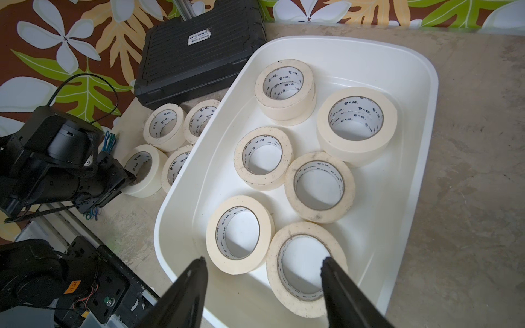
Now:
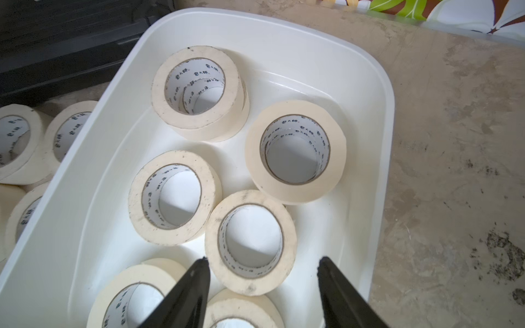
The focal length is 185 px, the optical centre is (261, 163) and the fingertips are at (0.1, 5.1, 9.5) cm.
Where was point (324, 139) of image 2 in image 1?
[379, 112]
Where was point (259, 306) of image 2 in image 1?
[325, 228]
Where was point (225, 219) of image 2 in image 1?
[299, 171]
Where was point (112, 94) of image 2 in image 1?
[233, 89]
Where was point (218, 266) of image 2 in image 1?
[294, 199]
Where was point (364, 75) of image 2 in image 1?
[411, 67]
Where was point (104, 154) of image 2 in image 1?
[224, 125]
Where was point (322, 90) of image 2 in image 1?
[377, 86]
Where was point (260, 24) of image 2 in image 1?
[327, 42]
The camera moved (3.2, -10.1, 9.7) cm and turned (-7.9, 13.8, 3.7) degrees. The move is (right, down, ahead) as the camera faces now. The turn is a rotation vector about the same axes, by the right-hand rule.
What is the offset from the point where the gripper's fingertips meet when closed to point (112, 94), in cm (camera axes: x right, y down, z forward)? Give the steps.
Match in image 1: (233, 89)
Lens distortion: small
With the camera's turn undone = (233, 89) rotated by (7.9, -13.8, -3.7) degrees = (174, 54)
Parallax in x = 174 - 112 = 62 px
Pixels from centre = 174 - 261 = -87 px
Depth = (focal length * move right - pixels from centre * move ahead) / parallax = (185 * 3.2 - (-87) * 9.7) / 62 = (592 - (-843.9)) / 62 = 1435.9 / 62 = 23.2 cm
Right of the camera: about -18.8 cm
Down from the camera: about -8.2 cm
From the fingertips = (right, down, depth) - fingertips = (-18.8, -8.2, 23.2) - (0.1, 5.1, 9.5) = (-18.9, -13.3, 13.7) cm
Would closing now pinch that exact spot? no
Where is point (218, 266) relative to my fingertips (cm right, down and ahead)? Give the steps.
Match in image 1: (294, 199)
Lens distortion: small
With the camera's turn undone = (294, 199) rotated by (7.9, -13.8, -3.7) degrees = (250, 172)
Parallax in y = 172 - 266 = -94 px
Pixels from centre = 172 - 163 = 9 px
Depth = (focal length * move down - pixels from centre * move ahead) / parallax = (185 * (-10.1) - 9 * 9.7) / (-94) = (-1868.5 - 87.3) / (-94) = -1955.8 / (-94) = 20.8 cm
Right of the camera: about -4.8 cm
Down from the camera: about 10.7 cm
From the fingertips = (right, down, depth) - fingertips = (-4.8, 10.7, 20.8) - (0.1, 5.1, 9.5) = (-4.9, 5.6, 11.3) cm
Would closing now pinch that exact spot? no
